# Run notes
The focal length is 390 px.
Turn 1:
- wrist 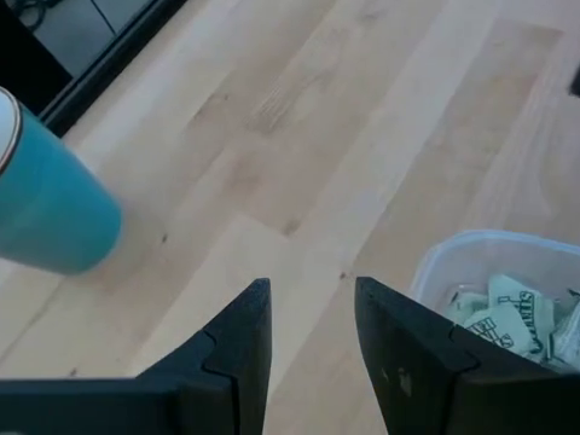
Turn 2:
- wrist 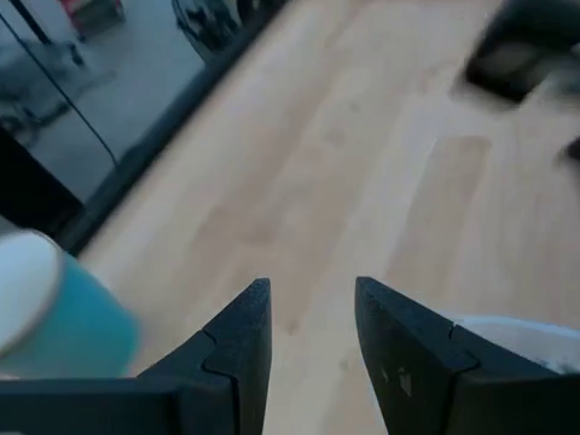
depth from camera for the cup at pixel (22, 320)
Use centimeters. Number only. 23.4
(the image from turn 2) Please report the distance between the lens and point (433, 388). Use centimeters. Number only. 6.5
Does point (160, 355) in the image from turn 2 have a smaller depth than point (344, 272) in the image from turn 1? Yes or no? no
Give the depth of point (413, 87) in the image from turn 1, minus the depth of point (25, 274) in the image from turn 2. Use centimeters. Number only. 6.5
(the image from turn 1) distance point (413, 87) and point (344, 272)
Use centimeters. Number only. 16.6
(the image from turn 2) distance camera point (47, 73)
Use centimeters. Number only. 267.6
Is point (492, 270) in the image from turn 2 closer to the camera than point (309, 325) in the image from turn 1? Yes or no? no
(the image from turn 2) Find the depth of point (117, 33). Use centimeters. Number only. 286.6
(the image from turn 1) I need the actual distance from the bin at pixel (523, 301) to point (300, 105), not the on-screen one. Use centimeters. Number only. 21.8
